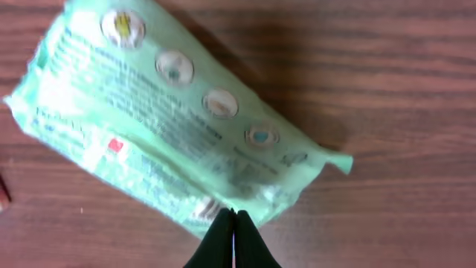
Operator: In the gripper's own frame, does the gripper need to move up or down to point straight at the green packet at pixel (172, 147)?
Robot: You'd move up.
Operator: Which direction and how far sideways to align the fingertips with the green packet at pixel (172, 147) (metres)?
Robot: My estimate is 0.024 metres to the left.
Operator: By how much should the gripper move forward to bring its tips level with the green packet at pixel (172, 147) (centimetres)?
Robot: 1.2 centimetres more.
